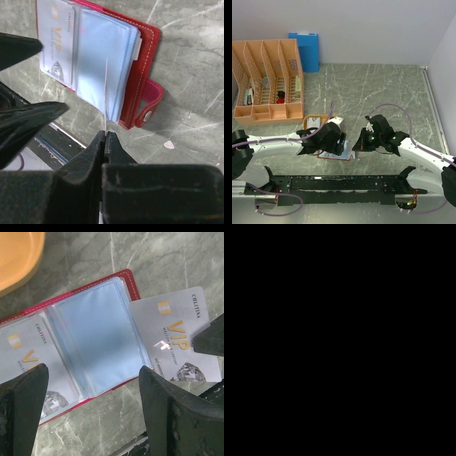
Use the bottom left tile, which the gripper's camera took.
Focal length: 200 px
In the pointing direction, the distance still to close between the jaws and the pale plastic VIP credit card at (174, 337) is 1 inch.
